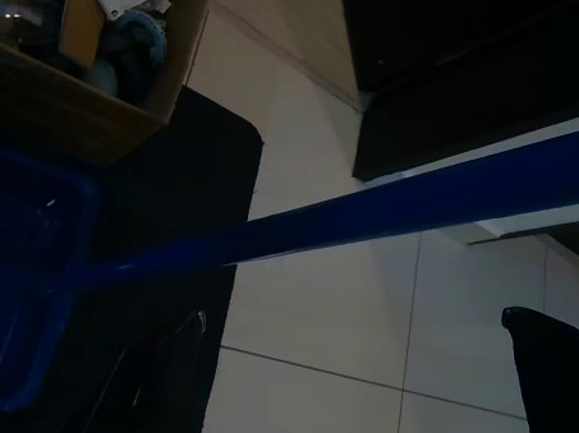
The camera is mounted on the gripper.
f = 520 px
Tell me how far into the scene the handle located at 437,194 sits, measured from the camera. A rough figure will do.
Approximately 14 centimetres
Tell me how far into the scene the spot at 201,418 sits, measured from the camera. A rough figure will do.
Approximately 67 centimetres
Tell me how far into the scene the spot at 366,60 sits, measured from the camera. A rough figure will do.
Approximately 91 centimetres
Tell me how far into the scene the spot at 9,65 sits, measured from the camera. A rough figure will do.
Approximately 43 centimetres
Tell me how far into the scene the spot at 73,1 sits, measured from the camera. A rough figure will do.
Approximately 49 centimetres
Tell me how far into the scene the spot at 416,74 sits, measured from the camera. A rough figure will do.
Approximately 86 centimetres
